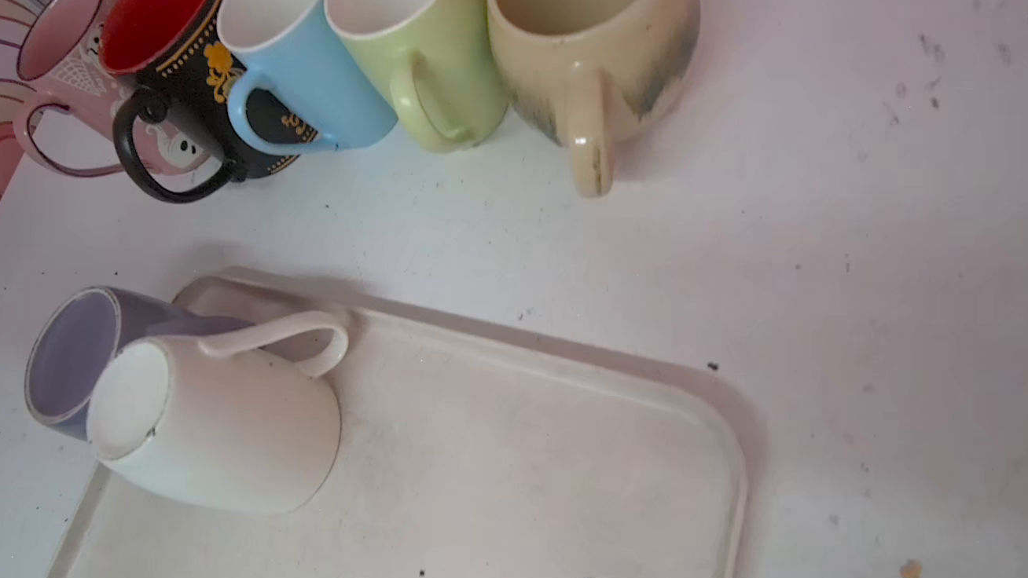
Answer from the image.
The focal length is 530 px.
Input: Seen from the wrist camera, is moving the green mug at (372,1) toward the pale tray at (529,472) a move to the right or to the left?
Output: Right
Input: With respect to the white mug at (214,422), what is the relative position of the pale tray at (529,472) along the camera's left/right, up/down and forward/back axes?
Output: Right by 143 mm, then down by 26 mm, then forward by 18 mm
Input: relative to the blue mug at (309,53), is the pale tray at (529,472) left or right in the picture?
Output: Right
